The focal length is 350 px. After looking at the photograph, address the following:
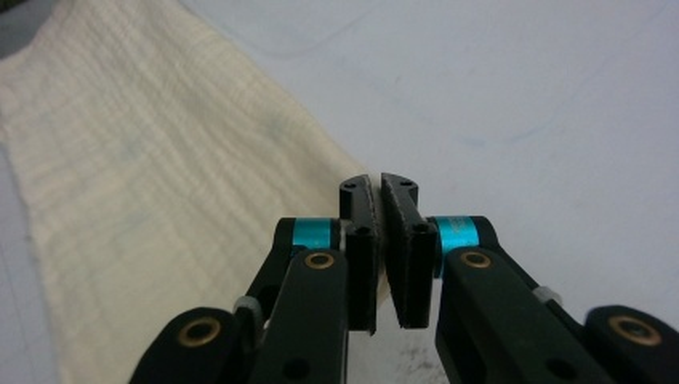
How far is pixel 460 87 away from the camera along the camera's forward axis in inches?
7.00

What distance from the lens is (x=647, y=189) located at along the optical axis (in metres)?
0.136

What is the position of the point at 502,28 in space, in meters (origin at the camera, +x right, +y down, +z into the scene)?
(0.093, -0.093, 0.197)

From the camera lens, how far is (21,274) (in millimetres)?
144

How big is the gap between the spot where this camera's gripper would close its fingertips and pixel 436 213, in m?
0.044

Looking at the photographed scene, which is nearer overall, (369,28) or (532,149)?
(532,149)

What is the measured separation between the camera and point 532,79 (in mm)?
174

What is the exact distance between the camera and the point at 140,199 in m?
0.161

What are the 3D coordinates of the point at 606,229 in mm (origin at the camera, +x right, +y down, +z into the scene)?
(101, 14, 130)

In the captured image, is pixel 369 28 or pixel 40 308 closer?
pixel 40 308

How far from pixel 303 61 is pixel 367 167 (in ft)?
0.286

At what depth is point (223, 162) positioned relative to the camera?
0.164 m

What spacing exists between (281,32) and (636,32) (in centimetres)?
19.8

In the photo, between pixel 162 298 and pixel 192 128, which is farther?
pixel 192 128

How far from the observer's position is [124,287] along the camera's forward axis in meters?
0.124

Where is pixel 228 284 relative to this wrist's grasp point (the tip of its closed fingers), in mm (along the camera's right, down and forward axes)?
(-47, 25, 7)

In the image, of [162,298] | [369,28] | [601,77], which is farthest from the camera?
[369,28]

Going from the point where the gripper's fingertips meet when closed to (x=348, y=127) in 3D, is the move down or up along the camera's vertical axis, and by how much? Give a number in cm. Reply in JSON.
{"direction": "up", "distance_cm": 3.9}

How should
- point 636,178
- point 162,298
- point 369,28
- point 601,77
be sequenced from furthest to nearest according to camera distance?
point 369,28 > point 601,77 > point 636,178 > point 162,298

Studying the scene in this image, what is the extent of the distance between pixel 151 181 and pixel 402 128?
0.407 ft

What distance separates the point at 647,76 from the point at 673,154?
0.046 meters

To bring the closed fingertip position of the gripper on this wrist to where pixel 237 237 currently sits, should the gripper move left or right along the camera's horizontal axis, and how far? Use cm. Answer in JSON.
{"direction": "left", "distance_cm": 4.7}

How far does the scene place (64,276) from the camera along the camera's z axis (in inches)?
5.23

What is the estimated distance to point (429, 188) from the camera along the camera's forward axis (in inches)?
5.92

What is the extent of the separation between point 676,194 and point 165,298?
7.61 inches

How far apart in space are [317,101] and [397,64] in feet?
0.163

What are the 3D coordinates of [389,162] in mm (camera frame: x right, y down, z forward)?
(23, -13, 160)
